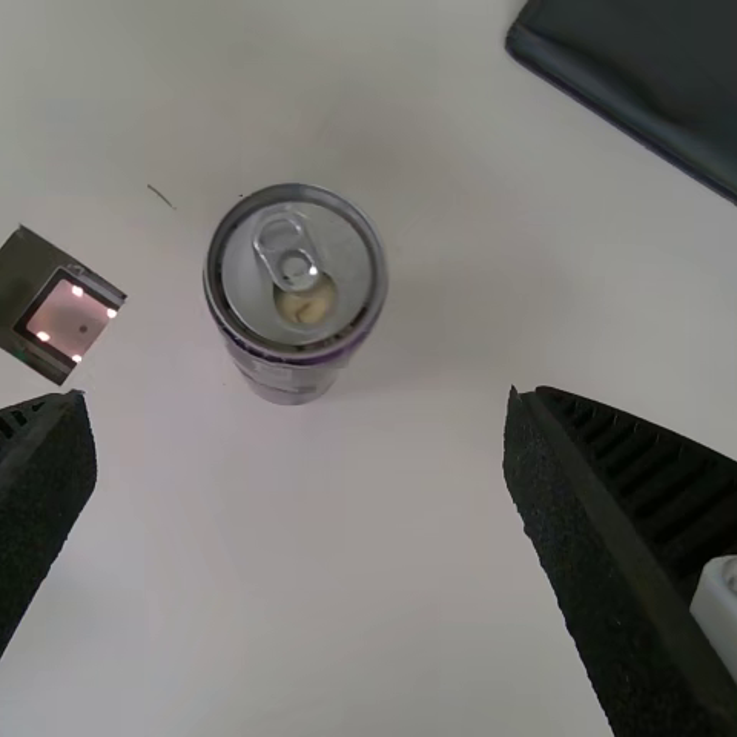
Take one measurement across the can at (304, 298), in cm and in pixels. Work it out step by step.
Real span ≈ 5.4 cm
Edge pixels: (215, 232), (362, 341)
Span in pixels = √((362 - 215)² + (341 - 232)²) = 183 px
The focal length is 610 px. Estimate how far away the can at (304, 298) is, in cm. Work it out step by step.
Distance = focal length × real span / span in pixels = 610 × 5.4 / 183 = 18.0 cm
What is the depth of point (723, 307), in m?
0.36
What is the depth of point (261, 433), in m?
0.32
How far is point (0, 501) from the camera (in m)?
0.08
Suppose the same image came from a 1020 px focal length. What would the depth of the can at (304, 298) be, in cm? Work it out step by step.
Distance = focal length × real span / span in pixels = 1020 × 5.4 / 183 = 30.1 cm
